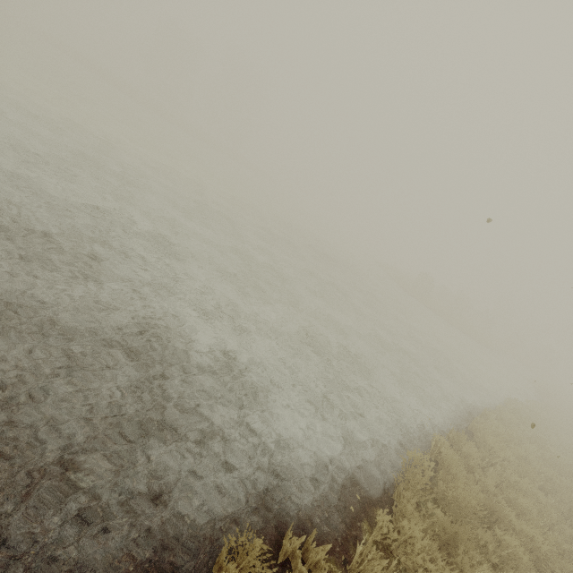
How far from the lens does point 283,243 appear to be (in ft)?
59.8

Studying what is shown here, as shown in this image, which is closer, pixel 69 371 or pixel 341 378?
pixel 69 371

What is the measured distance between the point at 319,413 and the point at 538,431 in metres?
14.4

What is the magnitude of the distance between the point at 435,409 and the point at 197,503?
9.16 meters

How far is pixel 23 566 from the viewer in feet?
8.02

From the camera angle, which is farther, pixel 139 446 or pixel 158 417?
pixel 158 417

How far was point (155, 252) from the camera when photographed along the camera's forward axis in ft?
26.9

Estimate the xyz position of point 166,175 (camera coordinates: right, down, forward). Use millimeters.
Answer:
(-6804, -6298, 16188)

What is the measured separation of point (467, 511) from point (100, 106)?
106 ft

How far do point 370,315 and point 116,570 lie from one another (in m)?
14.3

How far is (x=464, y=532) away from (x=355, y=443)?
7.06 feet

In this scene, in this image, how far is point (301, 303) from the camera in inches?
446

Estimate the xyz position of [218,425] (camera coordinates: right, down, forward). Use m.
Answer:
(-1.10, 2.27, 4.68)

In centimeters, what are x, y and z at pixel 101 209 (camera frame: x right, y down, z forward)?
(-551, -231, 853)

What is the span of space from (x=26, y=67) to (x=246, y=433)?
2922cm

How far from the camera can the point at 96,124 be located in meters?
17.2

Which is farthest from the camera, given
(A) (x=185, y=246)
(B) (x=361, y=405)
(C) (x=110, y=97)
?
(C) (x=110, y=97)

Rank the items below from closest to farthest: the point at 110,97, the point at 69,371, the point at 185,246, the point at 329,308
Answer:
the point at 69,371 < the point at 185,246 < the point at 329,308 < the point at 110,97

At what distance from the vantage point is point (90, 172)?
34.0 ft

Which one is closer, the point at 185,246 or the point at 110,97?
the point at 185,246

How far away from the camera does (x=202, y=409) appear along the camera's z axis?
4.76 metres

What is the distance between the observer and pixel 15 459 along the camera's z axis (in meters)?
2.97
